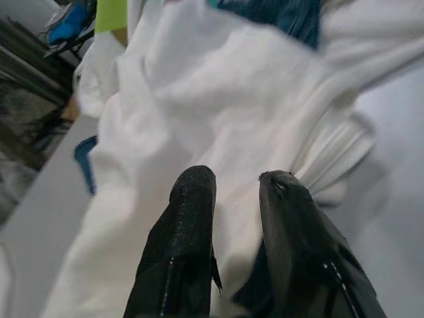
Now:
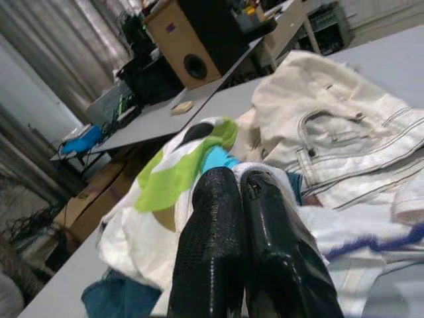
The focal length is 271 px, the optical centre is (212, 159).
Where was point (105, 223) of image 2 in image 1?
[80, 76]
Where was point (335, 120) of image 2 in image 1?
out of view
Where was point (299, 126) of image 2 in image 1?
out of view
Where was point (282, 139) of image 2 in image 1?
out of view
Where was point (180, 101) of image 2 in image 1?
out of view
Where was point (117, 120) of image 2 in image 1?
out of view
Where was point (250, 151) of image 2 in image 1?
out of view
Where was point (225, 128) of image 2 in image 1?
out of view
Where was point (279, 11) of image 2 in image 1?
out of view
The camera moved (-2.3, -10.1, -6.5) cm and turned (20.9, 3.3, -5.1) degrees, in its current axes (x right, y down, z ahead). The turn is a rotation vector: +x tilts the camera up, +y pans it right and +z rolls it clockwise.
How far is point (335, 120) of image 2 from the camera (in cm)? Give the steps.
In image 1: out of view, so can't triangulate
Estimated depth ≈ 36.2 cm
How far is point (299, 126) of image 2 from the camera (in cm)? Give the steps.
In image 1: out of view, so can't triangulate
Estimated depth ≈ 34.9 cm
